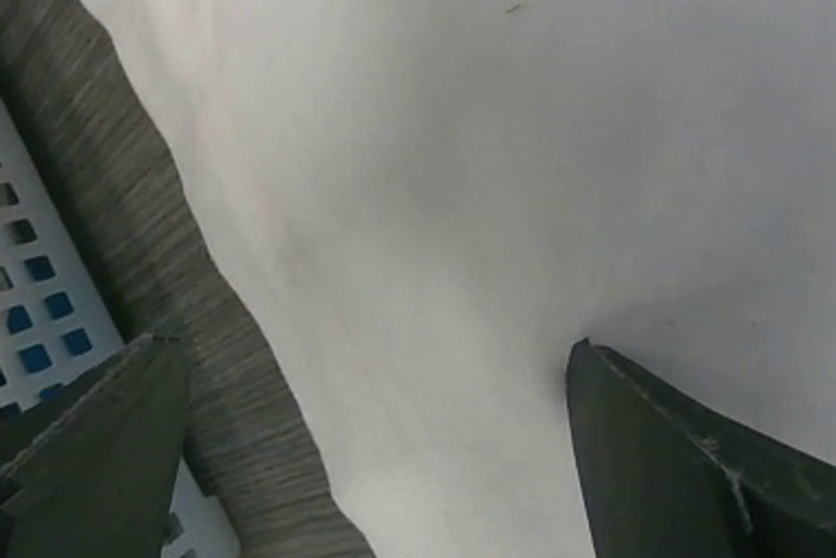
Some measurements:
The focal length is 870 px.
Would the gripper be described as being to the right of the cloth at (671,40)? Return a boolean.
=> false
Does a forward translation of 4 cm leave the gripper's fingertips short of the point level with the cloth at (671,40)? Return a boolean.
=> false
